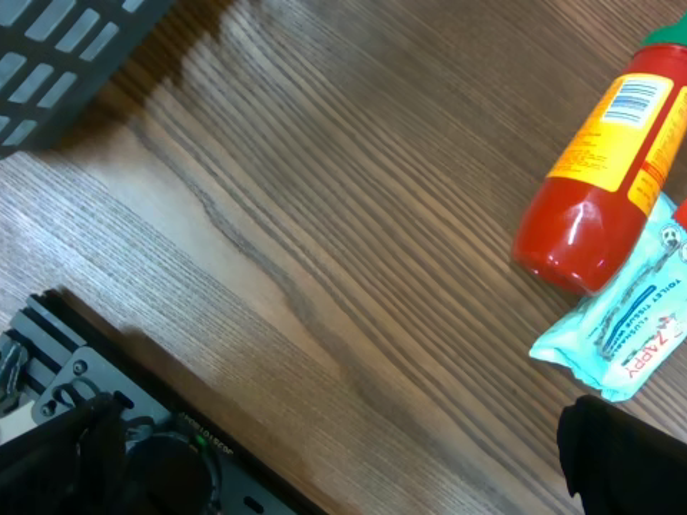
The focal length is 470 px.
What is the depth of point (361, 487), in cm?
33.1
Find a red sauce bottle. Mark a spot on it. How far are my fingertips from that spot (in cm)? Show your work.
Where the fingertips would meet: pixel (343, 423), depth ≈ 9.5 cm
Red sauce bottle: pixel (587, 213), depth ≈ 24.6 cm
Ahead = object depth − fingertip depth = 24.6 − 9.5 = 15.1 cm
Right of the fingertips ≈ 12.9 cm
Down from the fingertips ≈ -5.8 cm
Straight-line distance = √(ahead² + right² + down²) = √(15.1² + 12.9² + (-5.8)²) = 20.7 cm
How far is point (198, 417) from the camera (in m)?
0.33
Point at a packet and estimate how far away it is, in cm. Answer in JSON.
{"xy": [613, 338], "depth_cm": 28.1}
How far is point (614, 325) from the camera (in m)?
0.28
